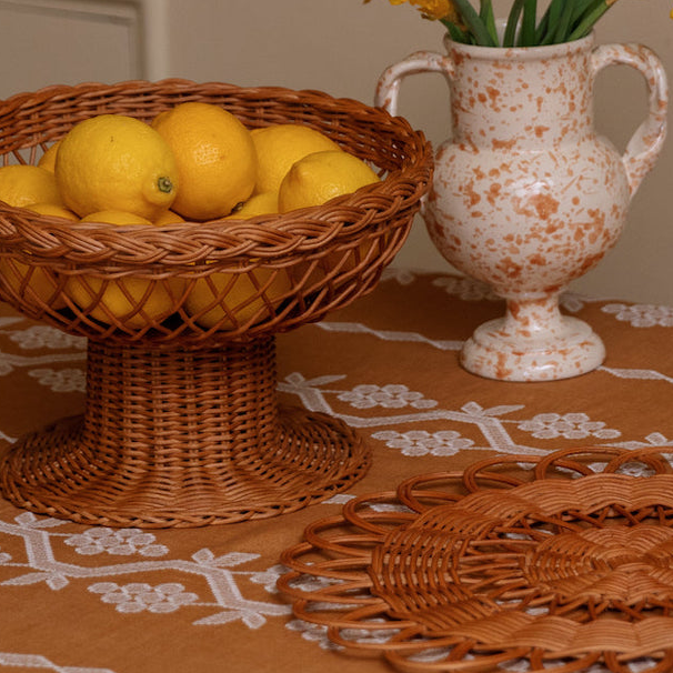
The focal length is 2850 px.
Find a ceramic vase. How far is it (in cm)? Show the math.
Location: (530, 190)
Opposite edges: (526, 379), (533, 49)
Size in pixels = sqrt((533 - 526)**2 + (379 - 49)**2) = 330 px
True size ~ 20.3 cm
Distance from the camera = focal length * true size / size in pixels = 2850 * 20.3 / 330 = 175.3 cm
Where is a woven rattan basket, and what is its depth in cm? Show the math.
Location: (177, 307)
Opposite edges: (90, 86), (254, 514)
Size in pixels = sqrt((254 - 90)**2 + (514 - 86)**2) = 458 px
True size ~ 25.7 cm
Distance from the camera = focal length * true size / size in pixels = 2850 * 25.7 / 458 = 159.9 cm
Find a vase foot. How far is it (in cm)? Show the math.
Location: (532, 350)
Opposite edges: (460, 355), (602, 349)
Size in pixels = sqrt((602 - 460)**2 + (355 - 349)**2) = 142 px
True size ~ 9.0 cm
Distance from the camera = focal length * true size / size in pixels = 2850 * 9.0 / 142 = 180.6 cm
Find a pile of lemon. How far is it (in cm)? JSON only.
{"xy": [177, 191], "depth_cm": 159.8}
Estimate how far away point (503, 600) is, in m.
1.476
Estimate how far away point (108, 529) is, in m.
1.583
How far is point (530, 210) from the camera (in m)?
1.740
